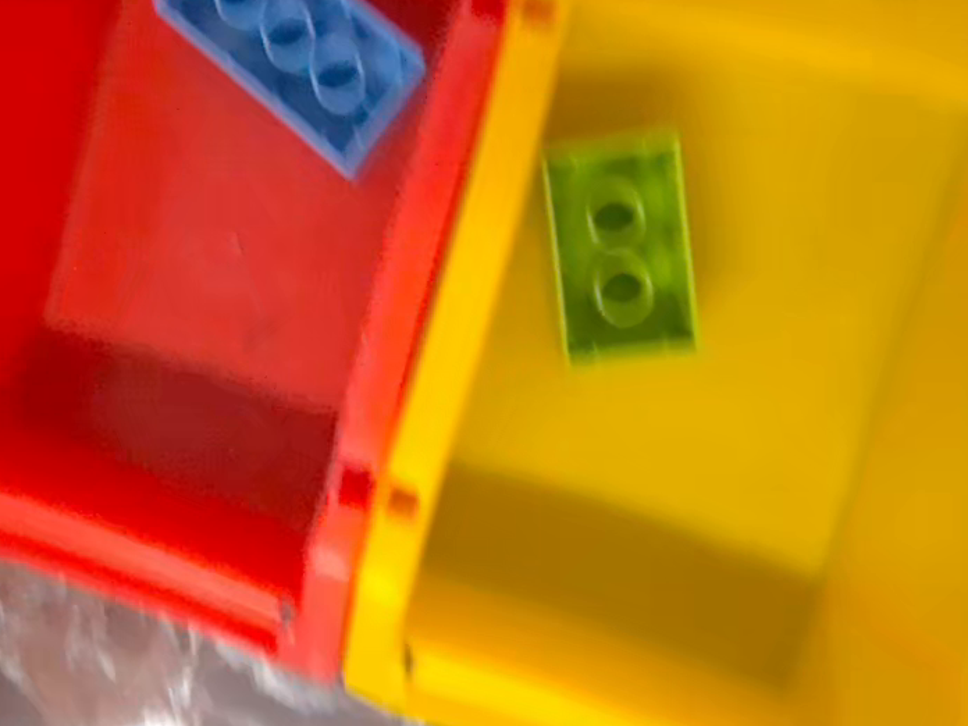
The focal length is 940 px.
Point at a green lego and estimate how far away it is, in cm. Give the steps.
Pixel: (620, 246)
Opposite edges: (553, 255), (689, 239)
Size in the image = √((689 − 553)² + (255 − 239)²) = 137 px
True size ≈ 3.1 cm
Depth = focal length × true size ÷ size in the image = 940 × 3.1 ÷ 137 = 21.3 cm
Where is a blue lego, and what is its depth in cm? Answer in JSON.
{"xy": [287, 27], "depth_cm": 23.3}
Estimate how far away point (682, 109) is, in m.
0.237
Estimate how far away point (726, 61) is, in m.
0.234
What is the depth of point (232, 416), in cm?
26.1
